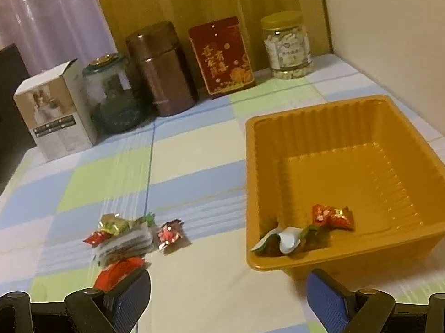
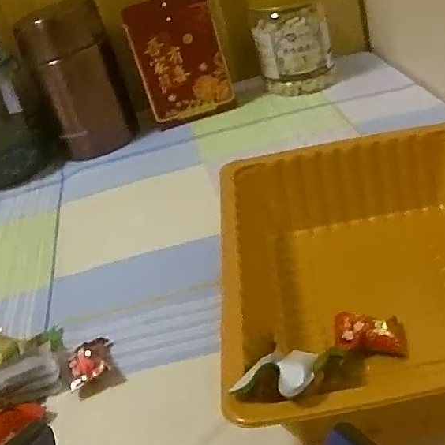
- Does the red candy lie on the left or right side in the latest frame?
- Right.
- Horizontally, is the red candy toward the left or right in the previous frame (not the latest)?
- Right.
